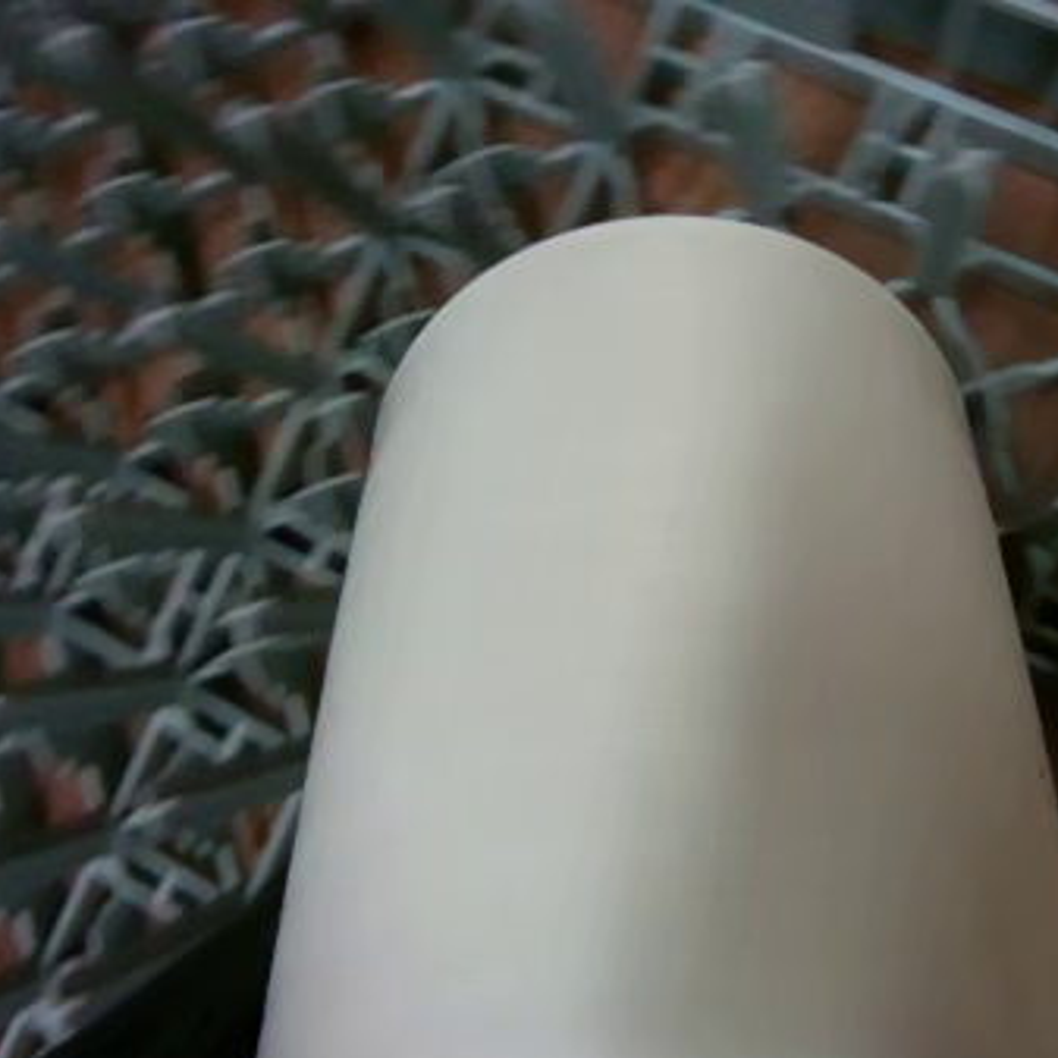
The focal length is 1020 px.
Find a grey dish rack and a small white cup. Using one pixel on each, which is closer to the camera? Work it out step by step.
Grey dish rack: pixel (54, 472), depth ≈ 31.6 cm
Small white cup: pixel (685, 629), depth ≈ 7.3 cm
Compare the depths: 7.3 < 31.6
Closer: small white cup
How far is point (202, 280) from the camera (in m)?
0.32
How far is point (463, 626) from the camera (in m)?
0.08
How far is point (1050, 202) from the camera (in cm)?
29.3
